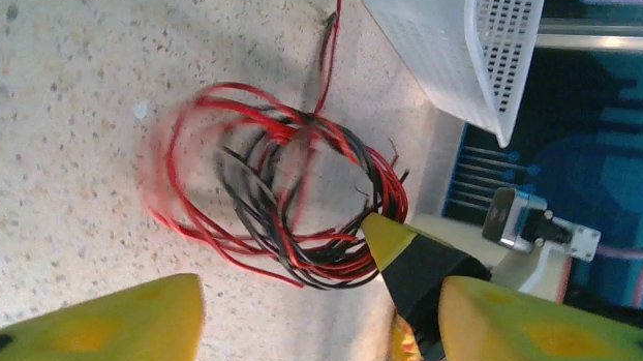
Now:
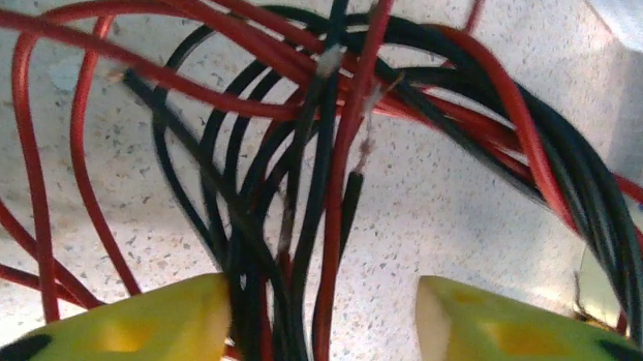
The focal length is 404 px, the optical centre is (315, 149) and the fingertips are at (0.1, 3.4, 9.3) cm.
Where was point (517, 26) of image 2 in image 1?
[373, 89]
